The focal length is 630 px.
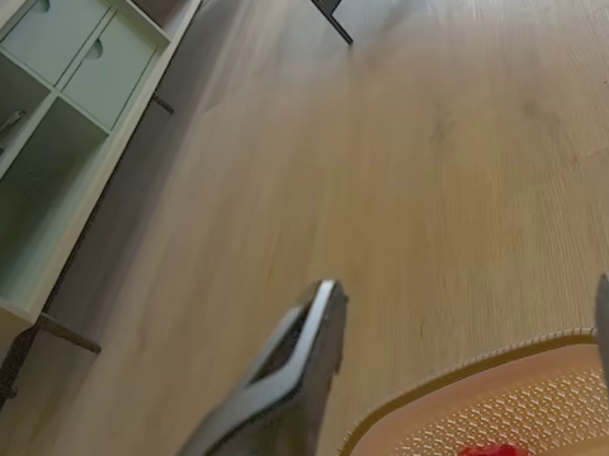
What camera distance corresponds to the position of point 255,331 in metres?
1.063

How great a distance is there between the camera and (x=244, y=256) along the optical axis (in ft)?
4.073

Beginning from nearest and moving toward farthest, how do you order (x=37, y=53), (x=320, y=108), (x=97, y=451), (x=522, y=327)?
(x=522, y=327), (x=97, y=451), (x=320, y=108), (x=37, y=53)

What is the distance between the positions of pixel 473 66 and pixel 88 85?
102.8 centimetres

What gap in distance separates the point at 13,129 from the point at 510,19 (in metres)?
1.124

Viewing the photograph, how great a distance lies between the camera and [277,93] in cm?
162.6

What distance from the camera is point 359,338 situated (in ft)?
2.828

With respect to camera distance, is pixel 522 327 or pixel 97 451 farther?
pixel 97 451

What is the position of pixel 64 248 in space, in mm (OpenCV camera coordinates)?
(-482, 41, 1463)

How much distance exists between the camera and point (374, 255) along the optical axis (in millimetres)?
950

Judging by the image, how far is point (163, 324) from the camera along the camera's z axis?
4.344 feet

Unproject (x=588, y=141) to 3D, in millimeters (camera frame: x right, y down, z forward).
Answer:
(357, -110, 747)

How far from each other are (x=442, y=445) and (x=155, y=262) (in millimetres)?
1106

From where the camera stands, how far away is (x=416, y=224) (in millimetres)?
915

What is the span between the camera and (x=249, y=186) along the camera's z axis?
1.417 meters

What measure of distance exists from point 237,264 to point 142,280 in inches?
14.26

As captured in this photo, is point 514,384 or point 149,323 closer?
point 514,384

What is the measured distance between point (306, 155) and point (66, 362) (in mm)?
713

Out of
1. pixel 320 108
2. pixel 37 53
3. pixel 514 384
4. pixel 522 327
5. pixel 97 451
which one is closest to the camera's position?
pixel 514 384

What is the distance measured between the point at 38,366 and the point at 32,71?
2.232 ft

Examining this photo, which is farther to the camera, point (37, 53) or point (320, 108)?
point (37, 53)

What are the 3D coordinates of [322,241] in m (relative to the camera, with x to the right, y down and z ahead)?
(0.032, 0.023, 1.076)

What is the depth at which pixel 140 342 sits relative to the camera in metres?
1.350
